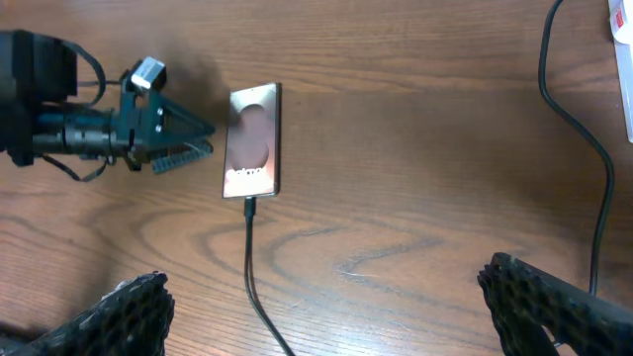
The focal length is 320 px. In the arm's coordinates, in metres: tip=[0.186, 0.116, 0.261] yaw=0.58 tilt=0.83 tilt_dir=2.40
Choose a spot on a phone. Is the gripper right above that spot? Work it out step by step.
Phone: pixel (251, 158)
Spot straight below the gripper: (380, 298)
Error right in the image: about -0.156 m
Error up in the image: about 0.173 m
Image right, in the arm's axes = (cos(yaw), sin(yaw)) = (cos(0.58), sin(0.58)) = (0.836, 0.548)
Image up, in the arm's axes = (-sin(yaw), cos(yaw)) = (-0.548, 0.836)
Move = error right * image right + error up * image up = -0.156 * (0.836, 0.548) + 0.173 * (-0.548, 0.836) = (-0.225, 0.059) m
New position = tip + move = (0.186, 0.116) + (-0.225, 0.059) = (-0.039, 0.175) m
Distance to move = sqrt((-0.225)^2 + 0.059^2) = 0.233 m
Lined up (within 0.02 m)? 0.233 >= 0.02, so no
